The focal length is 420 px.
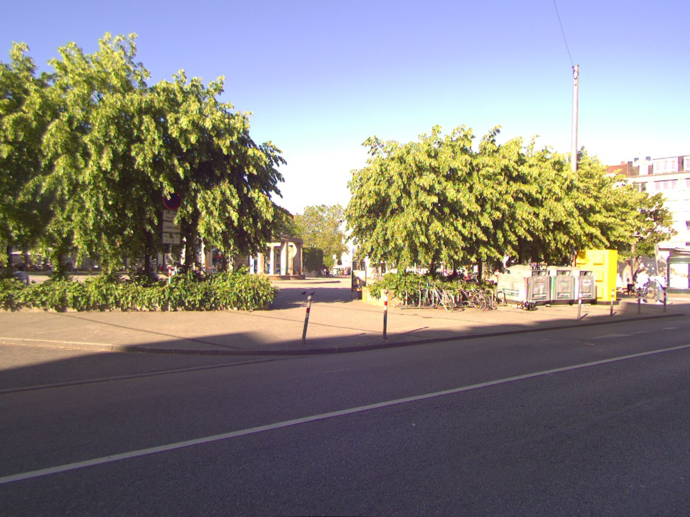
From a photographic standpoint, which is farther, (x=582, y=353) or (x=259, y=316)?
(x=259, y=316)

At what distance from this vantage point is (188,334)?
29.3ft

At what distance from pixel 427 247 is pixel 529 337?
6701 mm

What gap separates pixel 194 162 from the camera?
12606 mm

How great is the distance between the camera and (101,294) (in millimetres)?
12592

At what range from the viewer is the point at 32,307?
12.2 m

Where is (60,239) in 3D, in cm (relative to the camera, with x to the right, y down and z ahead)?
(-847, -55, 1231)

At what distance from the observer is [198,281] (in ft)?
44.9

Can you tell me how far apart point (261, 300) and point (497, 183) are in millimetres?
9775

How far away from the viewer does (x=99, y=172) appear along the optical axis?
11589 mm

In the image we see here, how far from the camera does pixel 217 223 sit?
526 inches

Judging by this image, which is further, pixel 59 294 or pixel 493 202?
pixel 493 202

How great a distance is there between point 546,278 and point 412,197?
6.84 m

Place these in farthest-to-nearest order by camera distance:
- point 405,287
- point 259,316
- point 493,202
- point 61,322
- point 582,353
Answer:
point 493,202, point 405,287, point 259,316, point 61,322, point 582,353

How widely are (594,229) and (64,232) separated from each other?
69.1 ft

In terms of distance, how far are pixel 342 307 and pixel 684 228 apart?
74.6 metres

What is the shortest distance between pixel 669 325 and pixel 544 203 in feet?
24.6

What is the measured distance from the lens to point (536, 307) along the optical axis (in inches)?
647

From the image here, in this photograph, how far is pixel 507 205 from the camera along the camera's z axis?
17975mm

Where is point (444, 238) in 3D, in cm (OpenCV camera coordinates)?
(378, -73, 1640)

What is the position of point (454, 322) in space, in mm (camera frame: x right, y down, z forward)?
(2976, 1682, 11729)

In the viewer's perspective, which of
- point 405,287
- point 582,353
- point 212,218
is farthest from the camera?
point 405,287

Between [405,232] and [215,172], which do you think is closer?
[215,172]
